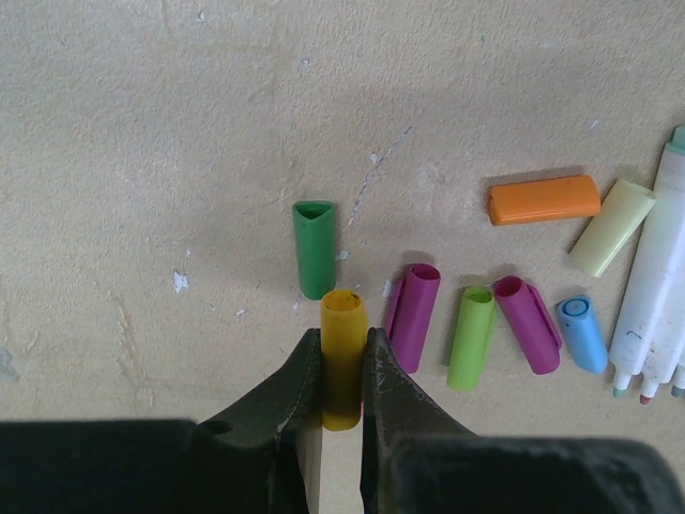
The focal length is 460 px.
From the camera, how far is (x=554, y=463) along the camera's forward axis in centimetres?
3.2

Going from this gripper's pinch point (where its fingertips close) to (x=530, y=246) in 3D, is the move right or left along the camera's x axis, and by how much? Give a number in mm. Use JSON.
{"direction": "right", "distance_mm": 59}

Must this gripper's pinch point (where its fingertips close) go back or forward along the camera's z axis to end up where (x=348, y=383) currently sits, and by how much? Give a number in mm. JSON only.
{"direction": "back", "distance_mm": 30}

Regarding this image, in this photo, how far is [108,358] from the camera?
0.18 meters

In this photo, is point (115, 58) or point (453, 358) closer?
point (115, 58)

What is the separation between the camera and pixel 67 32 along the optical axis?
119 millimetres

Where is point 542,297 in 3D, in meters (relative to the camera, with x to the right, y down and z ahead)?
(0.072, 0.014, 0.161)

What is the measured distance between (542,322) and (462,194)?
5.6 cm

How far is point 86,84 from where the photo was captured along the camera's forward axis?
0.13 m

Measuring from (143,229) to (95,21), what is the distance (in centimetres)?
5.9

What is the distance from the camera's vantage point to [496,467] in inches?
1.25

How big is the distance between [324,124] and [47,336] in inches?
5.11

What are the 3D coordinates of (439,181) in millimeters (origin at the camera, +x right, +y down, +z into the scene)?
(29, -23, 138)

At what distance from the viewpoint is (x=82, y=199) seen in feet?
0.47

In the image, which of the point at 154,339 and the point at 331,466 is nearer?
the point at 154,339

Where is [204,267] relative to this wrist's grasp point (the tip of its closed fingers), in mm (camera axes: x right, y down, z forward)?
(-49, -22, 8)

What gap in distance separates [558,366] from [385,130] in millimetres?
120

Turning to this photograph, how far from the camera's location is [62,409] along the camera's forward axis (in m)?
0.20

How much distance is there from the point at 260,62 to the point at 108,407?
15.4 cm

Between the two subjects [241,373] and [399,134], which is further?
[241,373]

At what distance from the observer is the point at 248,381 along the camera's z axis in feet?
0.61

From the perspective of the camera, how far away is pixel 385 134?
13.1 centimetres

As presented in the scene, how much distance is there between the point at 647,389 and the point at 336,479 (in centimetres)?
14.5

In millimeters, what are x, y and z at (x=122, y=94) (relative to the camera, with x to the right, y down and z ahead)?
(-58, -43, 127)

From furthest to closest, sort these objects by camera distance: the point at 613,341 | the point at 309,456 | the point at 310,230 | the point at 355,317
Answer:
1. the point at 613,341
2. the point at 310,230
3. the point at 355,317
4. the point at 309,456

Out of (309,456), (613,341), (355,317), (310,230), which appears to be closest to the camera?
(309,456)

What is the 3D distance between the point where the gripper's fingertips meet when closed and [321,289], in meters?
0.02
